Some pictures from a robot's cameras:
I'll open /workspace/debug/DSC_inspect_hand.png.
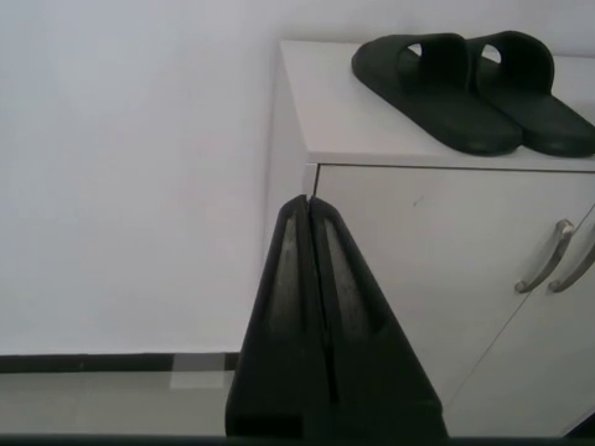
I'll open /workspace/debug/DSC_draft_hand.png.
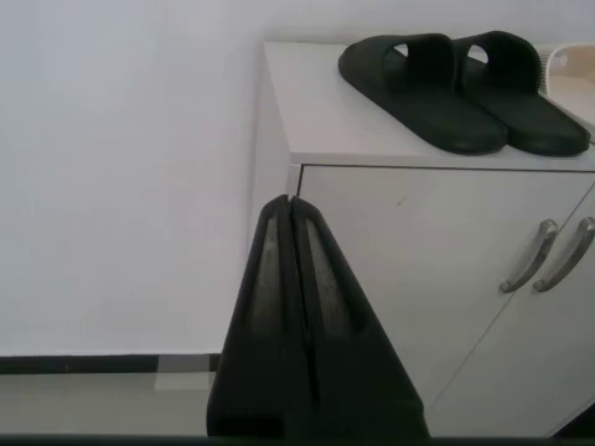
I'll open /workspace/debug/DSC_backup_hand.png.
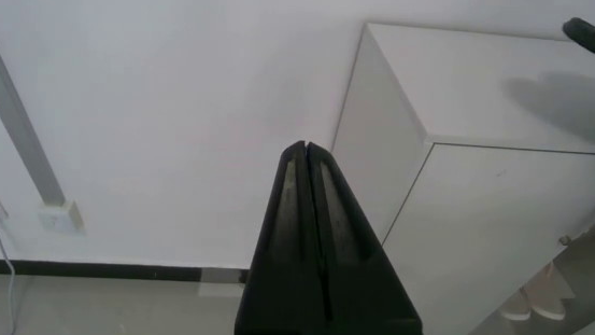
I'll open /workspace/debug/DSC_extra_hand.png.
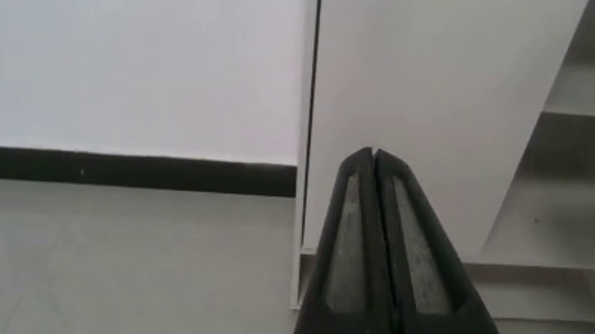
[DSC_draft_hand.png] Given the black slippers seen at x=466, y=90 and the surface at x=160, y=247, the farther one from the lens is the surface at x=160, y=247.
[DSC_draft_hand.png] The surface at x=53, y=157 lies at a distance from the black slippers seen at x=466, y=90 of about 52.4 cm.
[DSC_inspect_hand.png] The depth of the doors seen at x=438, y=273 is 37.5 cm.
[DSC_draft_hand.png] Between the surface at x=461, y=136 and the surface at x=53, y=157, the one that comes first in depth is the surface at x=461, y=136.
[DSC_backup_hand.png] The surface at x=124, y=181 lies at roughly 68.4 cm from the camera.
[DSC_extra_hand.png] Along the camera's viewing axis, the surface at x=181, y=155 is 84.9 cm out.
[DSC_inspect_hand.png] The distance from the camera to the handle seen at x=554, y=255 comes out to 36.5 cm.
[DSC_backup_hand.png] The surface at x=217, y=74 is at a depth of 55.8 cm.
